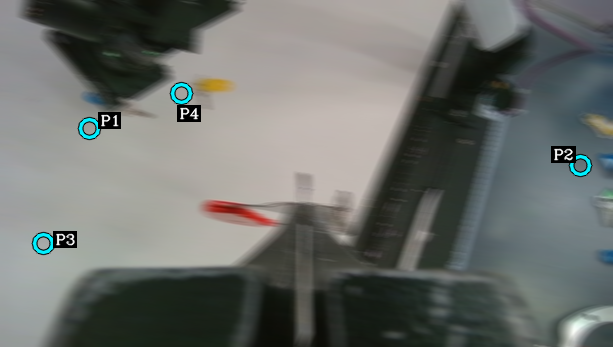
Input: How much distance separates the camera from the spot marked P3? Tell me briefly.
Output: Around 40.4 cm.
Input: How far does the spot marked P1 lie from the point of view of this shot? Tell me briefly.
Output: Depth: 46.6 cm.
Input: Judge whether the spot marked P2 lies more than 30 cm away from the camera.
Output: Yes
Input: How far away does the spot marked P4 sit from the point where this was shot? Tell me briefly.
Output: The spot marked P4 sits about 50.3 cm away.
